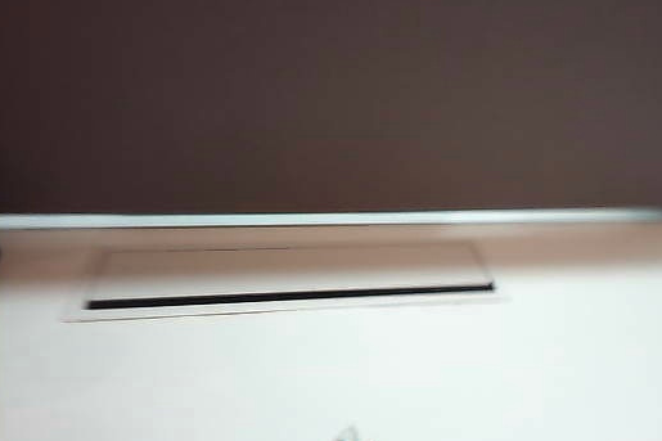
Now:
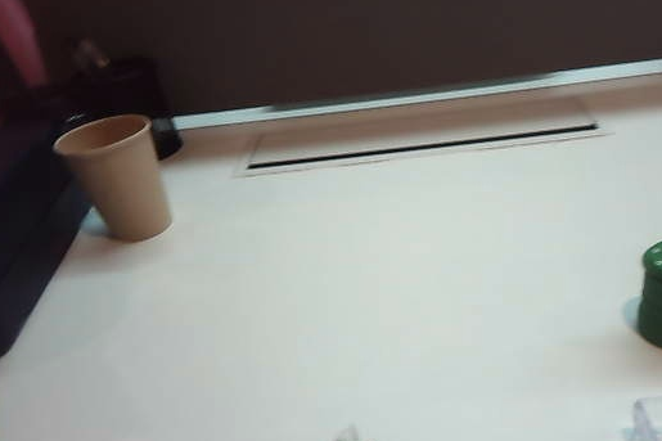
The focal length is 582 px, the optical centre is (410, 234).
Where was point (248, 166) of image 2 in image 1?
[86, 304]
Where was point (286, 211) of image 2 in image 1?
[129, 388]
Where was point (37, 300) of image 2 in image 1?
out of view
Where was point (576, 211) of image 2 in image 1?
[475, 413]
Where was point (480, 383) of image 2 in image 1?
out of view
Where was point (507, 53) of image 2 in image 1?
[401, 190]
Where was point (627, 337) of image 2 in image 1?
out of view
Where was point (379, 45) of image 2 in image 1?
[263, 168]
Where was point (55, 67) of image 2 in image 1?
out of view
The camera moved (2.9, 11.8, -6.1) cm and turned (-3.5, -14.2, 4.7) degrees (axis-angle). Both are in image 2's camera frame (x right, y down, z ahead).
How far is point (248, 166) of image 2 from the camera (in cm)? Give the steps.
Match in image 1: (86, 304)
Lens distortion: small
Corrected for the turn = (86, 304) rotated by (3.5, 14.2, -4.7) degrees = (261, 281)
Parallax in y = 281 - 166 = 115 px
Pixels from centre = 281 - 234 = 47 px
Depth = (focal length * move down - pixels from centre * move ahead) / parallax = (582 * 11.8 - 47 * (-6.1)) / 115 = (6867.6 - (-286.7)) / 115 = 7154.3 / 115 = 62.2 cm
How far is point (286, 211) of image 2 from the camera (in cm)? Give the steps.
Match in image 1: (129, 388)
Lens distortion: small
Corrected for the turn = (129, 388) rotated by (3.5, 14.2, -4.7) degrees = (304, 355)
Parallax in y = 355 - 211 = 144 px
Pixels from centre = 355 - 234 = 121 px
Depth = (focal length * move down - pixels from centre * move ahead) / parallax = (582 * 11.8 - 121 * (-6.1)) / 144 = (6867.6 - (-738.1)) / 144 = 7605.7 / 144 = 52.8 cm
